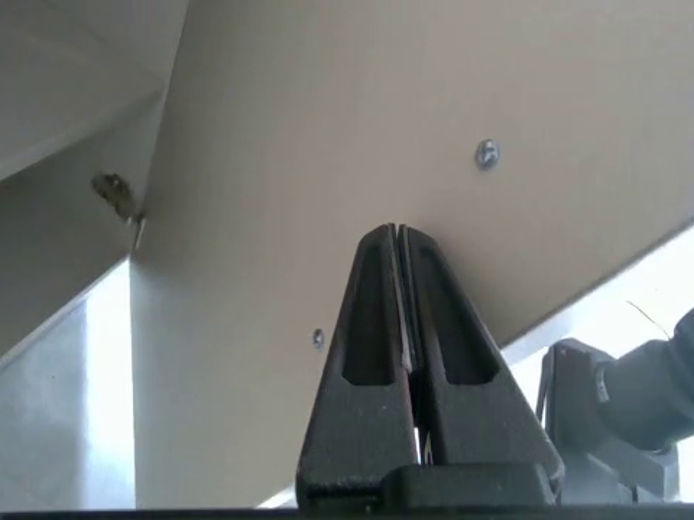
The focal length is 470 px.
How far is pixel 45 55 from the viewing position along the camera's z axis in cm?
39.6

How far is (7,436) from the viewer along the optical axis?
0.569 metres

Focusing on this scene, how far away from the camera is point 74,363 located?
64.9cm

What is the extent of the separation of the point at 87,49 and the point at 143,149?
0.104 meters

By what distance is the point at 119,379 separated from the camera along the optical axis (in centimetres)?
66.2

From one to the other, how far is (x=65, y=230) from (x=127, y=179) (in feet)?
0.412

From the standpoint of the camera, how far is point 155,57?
428 millimetres

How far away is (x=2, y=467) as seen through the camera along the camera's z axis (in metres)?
0.552

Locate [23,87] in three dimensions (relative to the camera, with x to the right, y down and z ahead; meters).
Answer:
(-0.252, -0.135, 0.376)

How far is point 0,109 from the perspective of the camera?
0.357 m

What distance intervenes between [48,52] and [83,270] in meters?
0.260

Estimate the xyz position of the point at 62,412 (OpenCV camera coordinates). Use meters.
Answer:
(-0.363, 0.195, 0.610)

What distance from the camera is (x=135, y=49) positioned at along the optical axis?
426 mm

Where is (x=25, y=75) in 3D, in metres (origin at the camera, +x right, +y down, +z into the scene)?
(-0.255, -0.146, 0.382)

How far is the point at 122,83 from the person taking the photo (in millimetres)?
417
